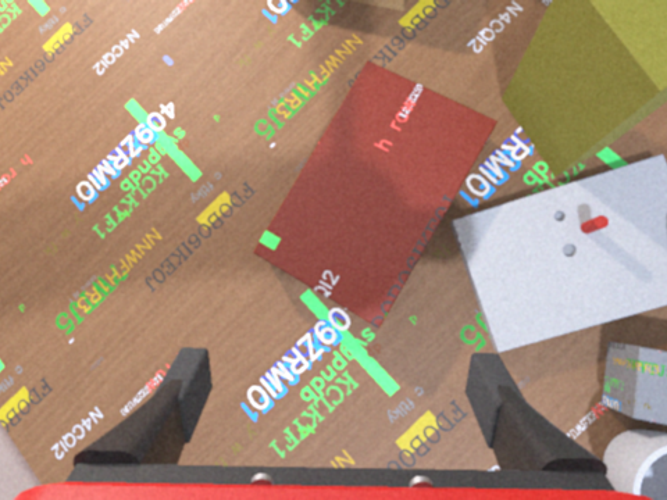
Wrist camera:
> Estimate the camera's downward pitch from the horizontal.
79°
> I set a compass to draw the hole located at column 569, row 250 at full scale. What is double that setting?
0.8cm
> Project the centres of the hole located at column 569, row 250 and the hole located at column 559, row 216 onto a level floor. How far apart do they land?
2.1cm
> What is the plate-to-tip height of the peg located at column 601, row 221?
1.8cm
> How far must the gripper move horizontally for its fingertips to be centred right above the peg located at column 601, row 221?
14.5cm
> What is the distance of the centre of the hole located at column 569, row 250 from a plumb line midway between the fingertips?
13.0cm
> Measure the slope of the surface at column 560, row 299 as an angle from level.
0°
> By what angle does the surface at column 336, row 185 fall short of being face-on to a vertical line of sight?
0°
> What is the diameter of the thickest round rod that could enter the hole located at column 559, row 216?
0.6cm
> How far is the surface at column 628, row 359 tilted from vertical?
0°
